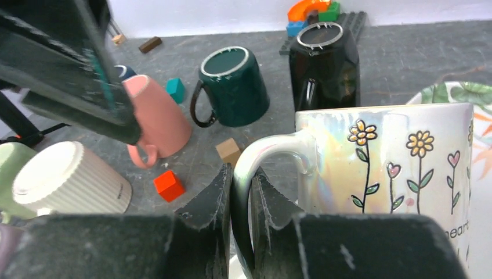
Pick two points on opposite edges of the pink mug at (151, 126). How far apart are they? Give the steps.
True span ≈ 12.0 cm
Edges: (124, 80), (169, 155)
Span in pixels = sqrt((169 - 124)^2 + (155 - 80)^2) = 87 px
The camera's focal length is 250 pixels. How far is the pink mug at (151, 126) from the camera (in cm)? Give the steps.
Distance from the camera = focal length * true span / span in pixels = 250 * 12.0 / 87 = 34.5 cm
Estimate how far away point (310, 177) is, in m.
0.128
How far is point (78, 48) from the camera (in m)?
0.129
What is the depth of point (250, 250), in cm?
11.9
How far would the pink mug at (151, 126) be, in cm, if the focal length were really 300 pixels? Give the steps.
Distance from the camera = focal length * true span / span in pixels = 300 * 12.0 / 87 = 41.4 cm
